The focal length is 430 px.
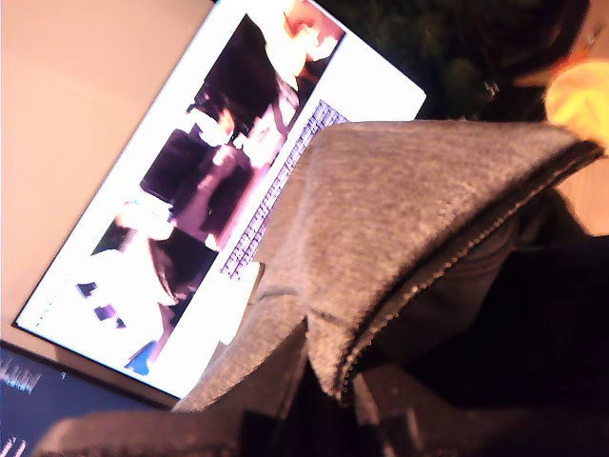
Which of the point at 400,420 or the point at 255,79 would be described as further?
the point at 255,79

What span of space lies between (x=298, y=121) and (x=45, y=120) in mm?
315

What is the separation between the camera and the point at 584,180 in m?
0.496

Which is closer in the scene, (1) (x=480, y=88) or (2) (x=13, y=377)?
(2) (x=13, y=377)

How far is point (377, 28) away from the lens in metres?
0.632

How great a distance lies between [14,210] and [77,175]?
8.1 centimetres

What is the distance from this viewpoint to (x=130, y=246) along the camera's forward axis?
52.7cm

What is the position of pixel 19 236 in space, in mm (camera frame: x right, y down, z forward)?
(-346, 3, 514)

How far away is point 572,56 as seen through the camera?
62.9 centimetres

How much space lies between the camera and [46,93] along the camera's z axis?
533 millimetres

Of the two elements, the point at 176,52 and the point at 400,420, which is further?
the point at 176,52

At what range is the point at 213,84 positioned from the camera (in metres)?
0.552

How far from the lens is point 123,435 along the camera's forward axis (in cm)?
5.5

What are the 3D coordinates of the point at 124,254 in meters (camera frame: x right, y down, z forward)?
(-0.227, 0.025, 0.525)

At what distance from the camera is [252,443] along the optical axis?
0.061 m

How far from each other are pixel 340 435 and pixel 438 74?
27.18 inches

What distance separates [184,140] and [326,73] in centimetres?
21.8

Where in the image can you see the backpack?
(409, 219)
